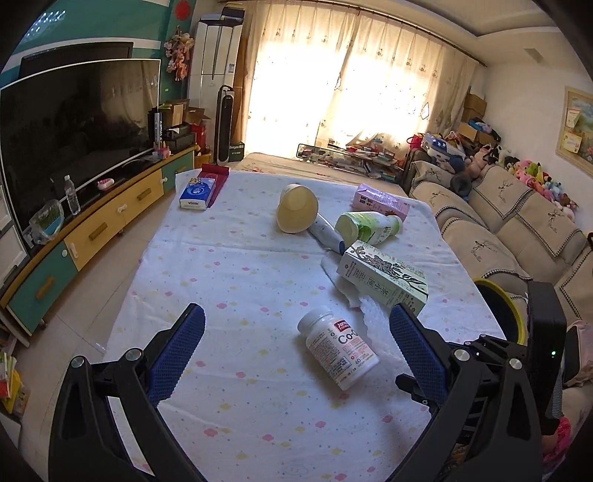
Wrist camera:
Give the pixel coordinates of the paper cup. <297, 213>
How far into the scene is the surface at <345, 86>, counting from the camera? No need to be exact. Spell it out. two hundred twenty-three centimetres
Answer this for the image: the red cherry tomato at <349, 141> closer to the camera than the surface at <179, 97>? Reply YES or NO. no red cherry tomato in this image
